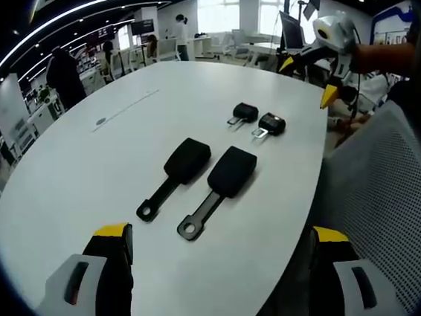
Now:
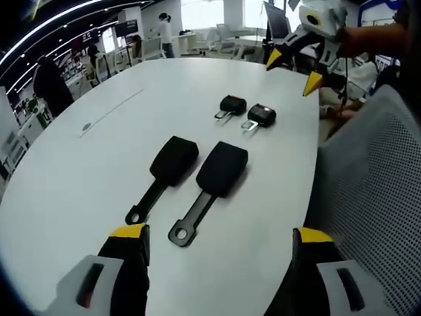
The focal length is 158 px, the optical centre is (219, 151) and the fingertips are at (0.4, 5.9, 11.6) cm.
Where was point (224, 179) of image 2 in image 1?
[233, 181]
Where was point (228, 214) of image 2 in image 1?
[235, 214]
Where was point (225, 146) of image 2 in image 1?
[236, 151]
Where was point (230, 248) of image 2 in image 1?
[234, 245]
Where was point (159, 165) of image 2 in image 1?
[173, 164]
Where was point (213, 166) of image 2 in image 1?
[224, 168]
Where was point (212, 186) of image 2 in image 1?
[221, 186]
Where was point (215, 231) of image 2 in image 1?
[221, 228]
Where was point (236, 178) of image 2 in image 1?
[244, 181]
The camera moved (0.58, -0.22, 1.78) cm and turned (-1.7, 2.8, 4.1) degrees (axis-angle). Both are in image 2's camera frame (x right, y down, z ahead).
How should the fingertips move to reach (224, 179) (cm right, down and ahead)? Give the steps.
In image 1: (233, 181)
Lens distortion: small
Corrected for the turn = (233, 181) rotated by (1.7, -2.8, -4.1) degrees = (227, 175)
Shift in y = 175 - 179 = -4 px, too small to triangulate
Depth ~ 20.4 cm
Right of the camera = (x - centre x) * depth / focal length = (224 - 219) * 20.4 / 158 = 0.6 cm
Down from the camera = (y - centre y) * depth / focal length = (179 - 151) * 20.4 / 158 = 3.6 cm
From the fingertips = (right, down, depth) - fingertips = (0.6, 3.6, 20.4) - (0.4, 5.9, 11.6) = (0.2, -2.3, 8.8) cm
Between the fingers? no
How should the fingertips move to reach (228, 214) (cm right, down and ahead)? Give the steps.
In image 1: (235, 214)
Lens distortion: small
Corrected for the turn = (235, 214) rotated by (1.7, -2.8, -4.1) degrees = (231, 207)
Shift in y = 207 - 214 = -7 px, too small to triangulate
Depth ~ 19.7 cm
Right of the camera ~ 1.2 cm
Down from the camera ~ 8.4 cm
From the fingertips = (right, down, depth) - fingertips = (1.2, 8.4, 19.7) - (0.4, 5.9, 11.6) = (0.8, 2.5, 8.1) cm
Between the fingers? no
